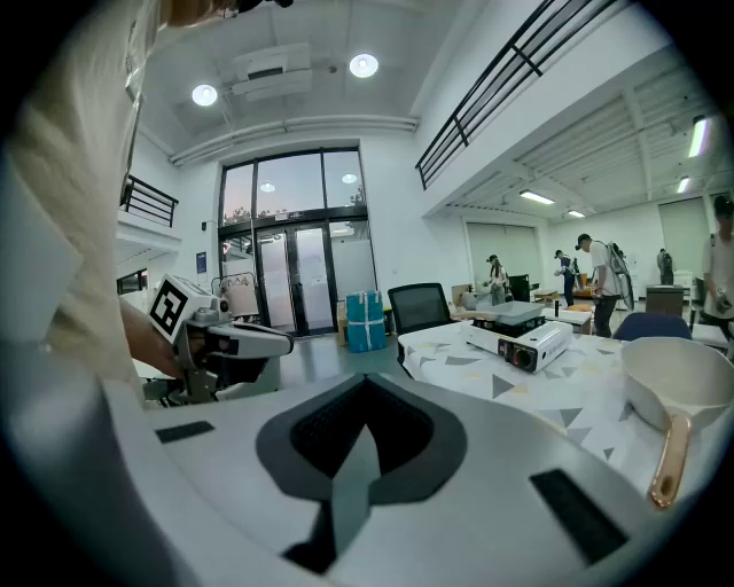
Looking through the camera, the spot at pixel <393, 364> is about two hundred eight centimetres away.
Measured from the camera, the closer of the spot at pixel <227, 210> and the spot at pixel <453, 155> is the spot at pixel <453, 155>.
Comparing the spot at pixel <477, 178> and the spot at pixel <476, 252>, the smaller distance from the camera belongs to the spot at pixel <477, 178>.
